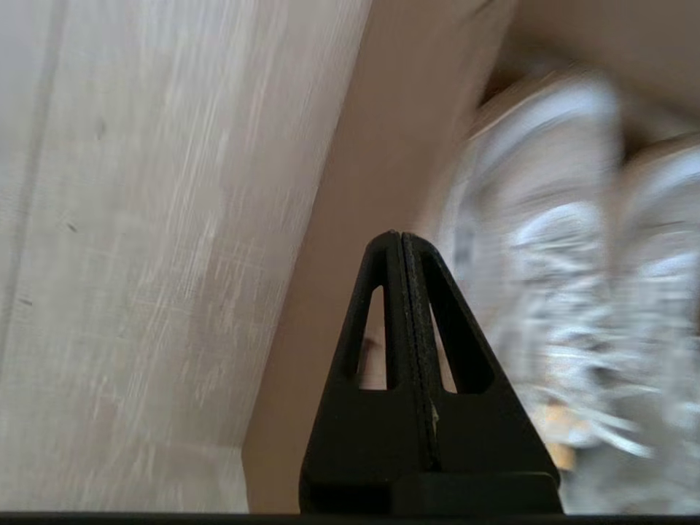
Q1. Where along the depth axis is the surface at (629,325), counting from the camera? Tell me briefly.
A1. About 26.7 cm.

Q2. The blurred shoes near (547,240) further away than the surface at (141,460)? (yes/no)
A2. No.

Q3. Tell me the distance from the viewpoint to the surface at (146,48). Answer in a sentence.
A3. I'd say 25.7 cm.

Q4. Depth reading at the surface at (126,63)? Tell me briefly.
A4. Looks like 25.6 cm.

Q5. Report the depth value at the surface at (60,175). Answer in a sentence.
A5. I'd say 26.4 cm.

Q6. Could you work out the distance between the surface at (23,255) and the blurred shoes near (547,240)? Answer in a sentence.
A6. My estimate is 28.6 cm.

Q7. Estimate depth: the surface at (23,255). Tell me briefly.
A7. 27.2 cm from the camera.

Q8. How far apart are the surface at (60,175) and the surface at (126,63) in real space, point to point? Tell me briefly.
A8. Estimated: 7.1 cm.

